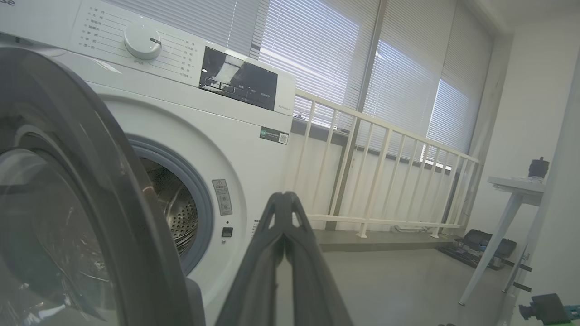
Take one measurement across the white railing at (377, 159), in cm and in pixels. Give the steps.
Physical size ≈ 76.0 cm
Endpoints: (355, 222), (391, 124)
Size in the image = √((391 − 355)² + (222 − 124)²) = 104 px
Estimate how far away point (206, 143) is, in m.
0.43
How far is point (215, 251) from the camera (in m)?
0.48
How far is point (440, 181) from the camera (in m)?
1.95
